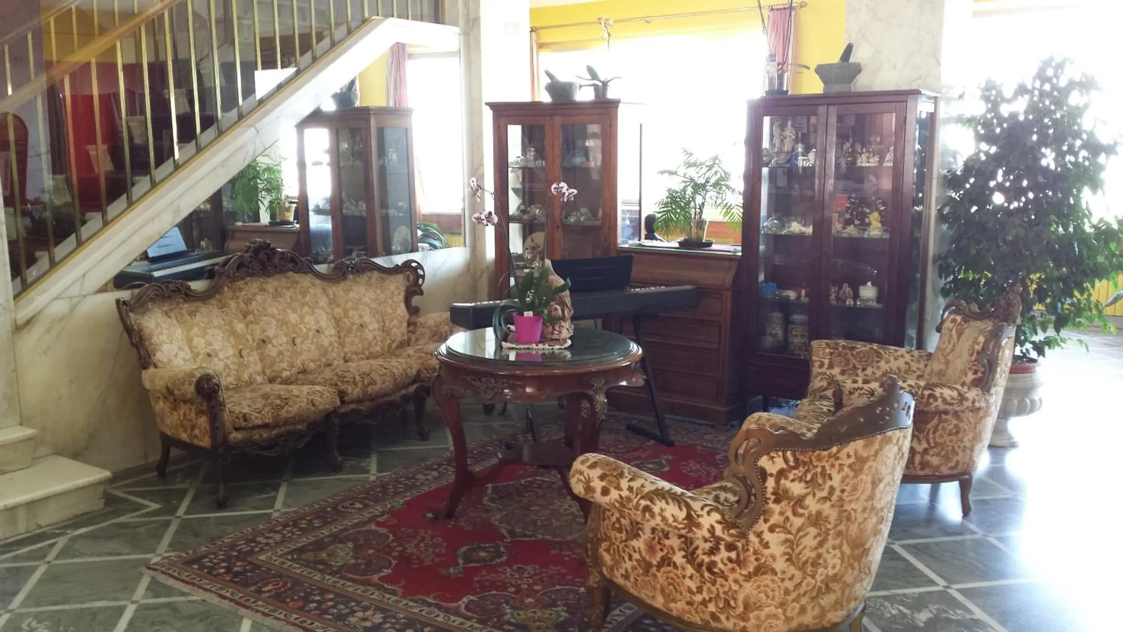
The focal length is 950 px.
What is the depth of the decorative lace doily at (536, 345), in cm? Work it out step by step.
Edges: (501, 347), (570, 345)
True span ≈ 28.3 cm
Apparent span = sqrt((570 - 501)^2 + (347 - 345)^2) = 69 px
Distance = focal length * true span / apparent span = 950 * 28.3 / 69 = 389.6 cm
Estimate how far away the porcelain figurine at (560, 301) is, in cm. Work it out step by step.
Edges: (550, 260), (547, 343)
True span ≈ 34.5 cm
Apparent span = sqrt((550 - 547)^2 + (343 - 260)^2) = 83 px
Distance = focal length * true span / apparent span = 950 * 34.5 / 83 = 394.9 cm
